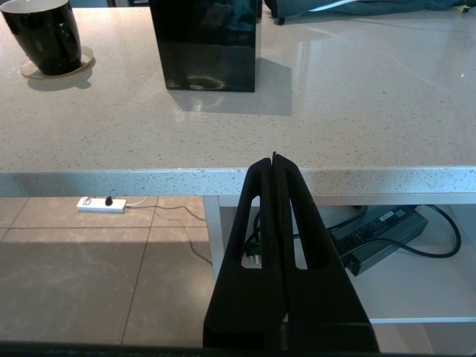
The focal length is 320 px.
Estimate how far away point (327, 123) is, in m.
0.382
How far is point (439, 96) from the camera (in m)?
0.420
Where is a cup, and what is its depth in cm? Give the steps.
Position in the image: (47, 34)
Endpoints: (20, 45), (76, 22)
Span in pixels = sqrt((76 - 20)**2 + (45 - 22)**2) = 61 px
Real span ~ 8.6 cm
Distance = focal length * real span / span in pixels = 320 * 8.6 / 61 = 45.1 cm
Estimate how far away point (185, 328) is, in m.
0.935
